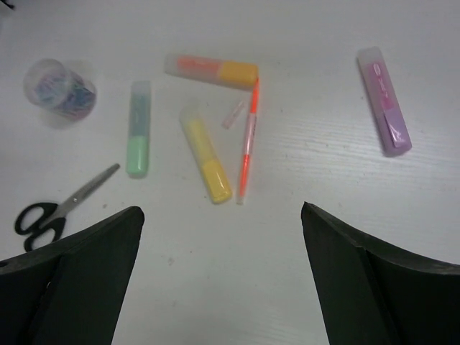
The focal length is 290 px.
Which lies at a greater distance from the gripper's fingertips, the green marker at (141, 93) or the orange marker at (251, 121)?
green marker
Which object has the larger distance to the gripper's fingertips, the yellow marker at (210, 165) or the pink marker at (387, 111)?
pink marker
